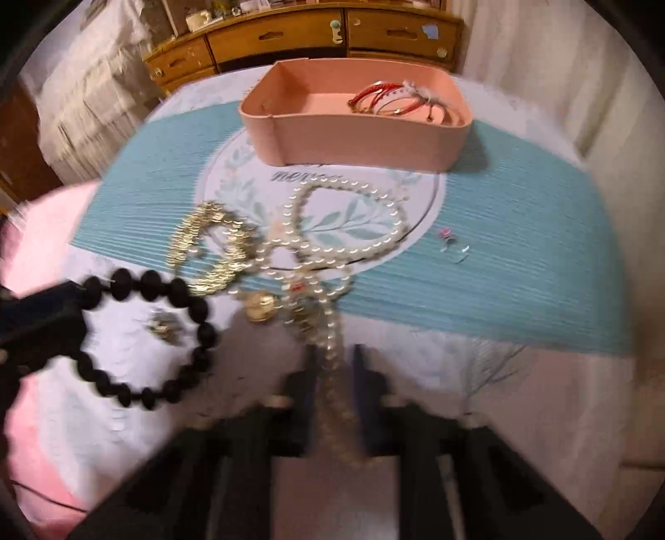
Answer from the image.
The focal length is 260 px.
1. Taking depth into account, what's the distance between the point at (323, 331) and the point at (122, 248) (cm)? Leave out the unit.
21
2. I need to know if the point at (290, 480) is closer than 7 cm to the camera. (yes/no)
No.
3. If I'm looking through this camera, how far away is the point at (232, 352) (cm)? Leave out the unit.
14
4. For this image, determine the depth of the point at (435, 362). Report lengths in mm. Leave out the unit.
127
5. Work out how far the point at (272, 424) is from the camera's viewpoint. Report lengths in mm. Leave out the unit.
69
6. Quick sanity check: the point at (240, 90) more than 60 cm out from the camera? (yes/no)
No.
